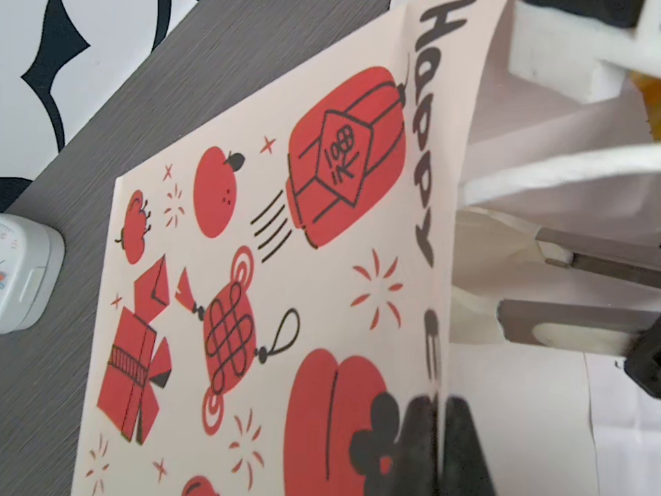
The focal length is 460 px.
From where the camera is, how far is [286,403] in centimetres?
14.7

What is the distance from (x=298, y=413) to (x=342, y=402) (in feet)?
0.061

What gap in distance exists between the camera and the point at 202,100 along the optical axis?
1.432 ft

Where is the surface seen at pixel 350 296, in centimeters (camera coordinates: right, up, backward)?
(0.7, -1.2, -13.0)

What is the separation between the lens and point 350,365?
0.414 feet

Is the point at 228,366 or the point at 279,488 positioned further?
the point at 228,366

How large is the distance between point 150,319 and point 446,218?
0.171 meters

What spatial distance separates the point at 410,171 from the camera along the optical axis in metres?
0.109

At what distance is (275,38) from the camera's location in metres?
0.401

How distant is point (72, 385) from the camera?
18.06 inches

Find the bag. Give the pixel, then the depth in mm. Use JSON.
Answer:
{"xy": [258, 305], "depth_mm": 168}

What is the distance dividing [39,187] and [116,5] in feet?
0.635

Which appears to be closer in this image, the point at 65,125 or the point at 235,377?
the point at 235,377

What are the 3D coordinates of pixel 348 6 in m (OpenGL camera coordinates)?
(0.015, 0.188, -0.362)

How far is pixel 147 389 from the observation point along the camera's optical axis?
220 millimetres

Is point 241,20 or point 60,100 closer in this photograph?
point 241,20

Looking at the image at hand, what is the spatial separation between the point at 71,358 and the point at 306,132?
0.383 metres

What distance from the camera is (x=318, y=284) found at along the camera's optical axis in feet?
0.472
